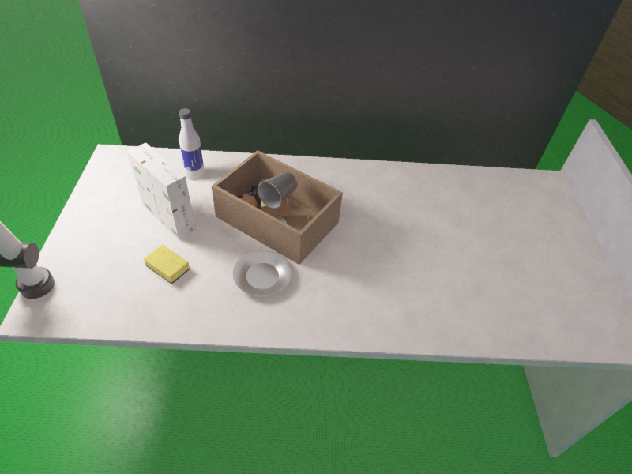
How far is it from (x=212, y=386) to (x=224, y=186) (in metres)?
0.78

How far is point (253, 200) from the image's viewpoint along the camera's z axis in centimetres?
137.4

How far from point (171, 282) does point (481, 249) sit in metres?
0.86

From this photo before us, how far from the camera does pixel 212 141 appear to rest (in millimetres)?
1788

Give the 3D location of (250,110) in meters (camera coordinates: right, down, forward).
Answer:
(-0.234, -0.450, 1.685)

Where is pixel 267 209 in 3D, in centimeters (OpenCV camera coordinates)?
(-13.6, -7.7, 133.4)

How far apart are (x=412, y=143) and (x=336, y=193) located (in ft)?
1.97

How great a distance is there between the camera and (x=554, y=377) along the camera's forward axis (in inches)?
63.08

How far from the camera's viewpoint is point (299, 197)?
4.646 feet

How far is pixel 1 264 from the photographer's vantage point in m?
1.07

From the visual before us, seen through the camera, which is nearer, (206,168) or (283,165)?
(283,165)

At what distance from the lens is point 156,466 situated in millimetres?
1517

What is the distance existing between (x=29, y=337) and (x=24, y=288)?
0.404 ft

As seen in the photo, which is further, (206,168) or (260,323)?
(206,168)

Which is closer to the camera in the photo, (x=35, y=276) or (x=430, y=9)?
(x=35, y=276)

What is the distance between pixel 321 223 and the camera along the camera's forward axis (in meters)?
1.28

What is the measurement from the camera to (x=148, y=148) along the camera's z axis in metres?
1.26

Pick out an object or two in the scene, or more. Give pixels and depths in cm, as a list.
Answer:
- bottle (190,148): 139.1 cm
- cup (283,186): 127.0 cm
- plate (262,273): 125.0 cm
- sponge (167,264): 122.0 cm
